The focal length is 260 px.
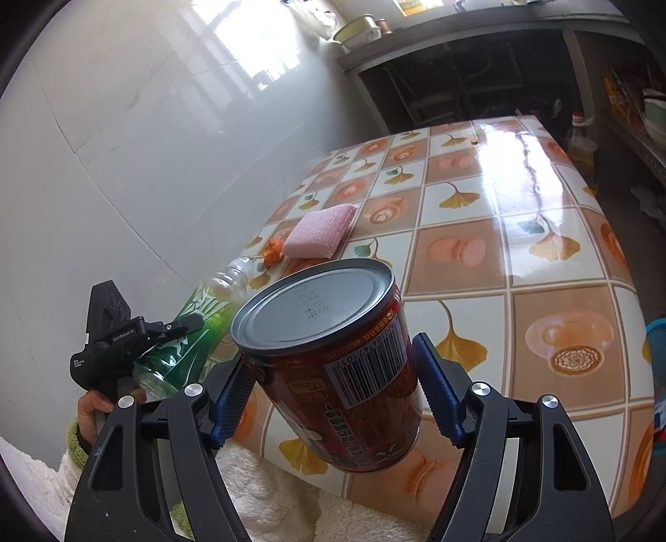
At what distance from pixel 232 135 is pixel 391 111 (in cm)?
99.2

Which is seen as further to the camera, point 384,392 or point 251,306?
point 251,306

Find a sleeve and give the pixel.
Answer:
(50,480)

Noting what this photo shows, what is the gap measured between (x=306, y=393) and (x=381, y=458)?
0.181ft

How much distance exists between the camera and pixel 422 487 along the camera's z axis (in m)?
0.112

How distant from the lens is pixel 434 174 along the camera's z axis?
34.5cm

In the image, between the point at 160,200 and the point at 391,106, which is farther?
the point at 391,106

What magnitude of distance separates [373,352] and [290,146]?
0.724m

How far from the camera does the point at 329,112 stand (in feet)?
2.652

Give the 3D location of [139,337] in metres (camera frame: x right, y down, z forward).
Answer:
(-0.182, 0.057, 0.174)

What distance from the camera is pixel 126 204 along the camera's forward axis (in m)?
0.331

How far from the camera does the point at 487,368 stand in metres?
0.144

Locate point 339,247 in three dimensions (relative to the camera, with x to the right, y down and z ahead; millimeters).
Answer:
(-1, -35, 335)

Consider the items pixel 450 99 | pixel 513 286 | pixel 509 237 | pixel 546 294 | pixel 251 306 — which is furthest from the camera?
pixel 450 99

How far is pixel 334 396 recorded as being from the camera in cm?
7.7

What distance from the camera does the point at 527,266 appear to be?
173mm

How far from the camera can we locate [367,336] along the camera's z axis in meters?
0.075

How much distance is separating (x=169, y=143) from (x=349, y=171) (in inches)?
15.69

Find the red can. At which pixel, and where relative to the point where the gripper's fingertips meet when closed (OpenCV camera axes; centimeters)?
(345, 375), offset (0.0, -0.5, -5.4)
